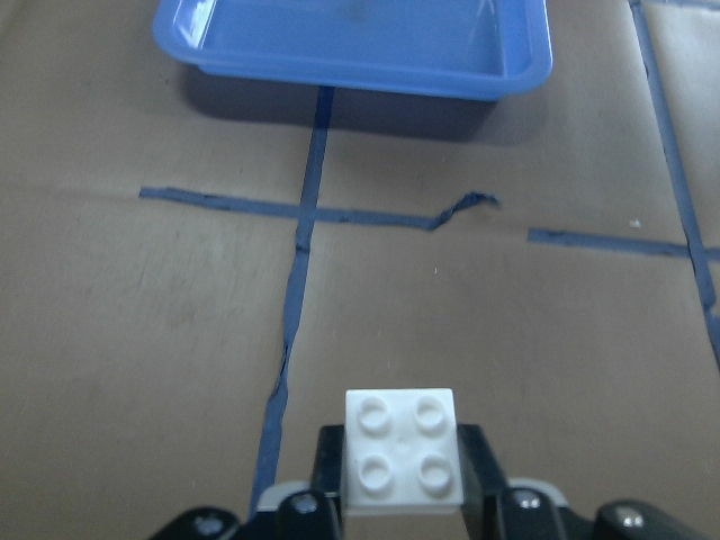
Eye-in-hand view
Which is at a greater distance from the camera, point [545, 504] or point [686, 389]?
point [686, 389]
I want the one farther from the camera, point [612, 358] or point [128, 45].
point [128, 45]
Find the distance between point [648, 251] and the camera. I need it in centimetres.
31.7
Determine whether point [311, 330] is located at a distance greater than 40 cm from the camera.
No.
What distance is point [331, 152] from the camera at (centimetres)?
33.8
